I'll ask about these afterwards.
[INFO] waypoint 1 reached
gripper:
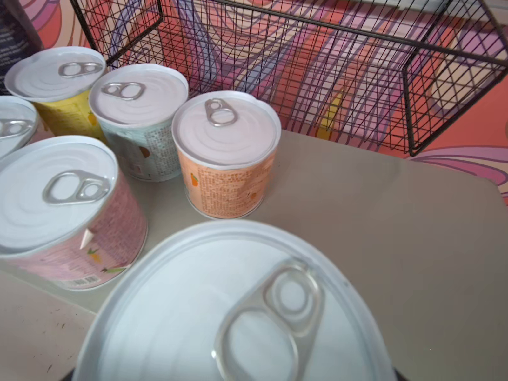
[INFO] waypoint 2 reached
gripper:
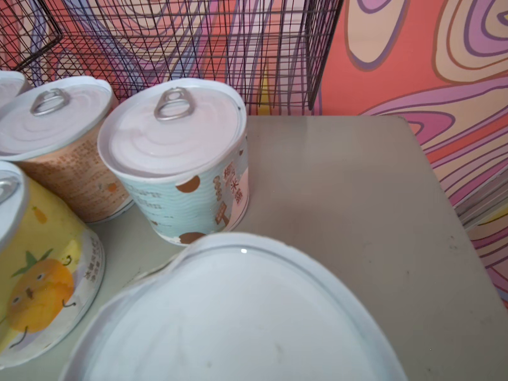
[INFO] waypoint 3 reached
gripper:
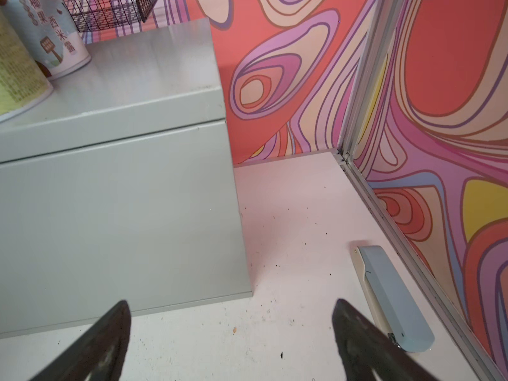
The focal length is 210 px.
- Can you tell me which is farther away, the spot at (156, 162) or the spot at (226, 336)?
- the spot at (226, 336)
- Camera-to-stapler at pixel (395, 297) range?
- roughly 13 in
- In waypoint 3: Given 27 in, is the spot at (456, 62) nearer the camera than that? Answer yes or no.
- yes
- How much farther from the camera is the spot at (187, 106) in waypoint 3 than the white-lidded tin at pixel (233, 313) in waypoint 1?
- 2 in
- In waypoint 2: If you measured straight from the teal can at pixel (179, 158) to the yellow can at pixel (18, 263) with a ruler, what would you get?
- roughly 3 in
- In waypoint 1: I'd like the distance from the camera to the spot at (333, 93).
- roughly 16 in
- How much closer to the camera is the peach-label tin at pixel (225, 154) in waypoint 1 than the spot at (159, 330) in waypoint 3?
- 9 in
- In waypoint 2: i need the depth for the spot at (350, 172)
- roughly 7 in
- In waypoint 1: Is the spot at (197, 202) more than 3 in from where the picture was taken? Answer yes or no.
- yes
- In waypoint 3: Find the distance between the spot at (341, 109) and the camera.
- roughly 23 in
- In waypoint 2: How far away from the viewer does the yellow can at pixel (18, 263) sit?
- roughly 3 in
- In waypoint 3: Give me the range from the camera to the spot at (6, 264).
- roughly 8 in
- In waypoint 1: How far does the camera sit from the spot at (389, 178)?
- roughly 9 in
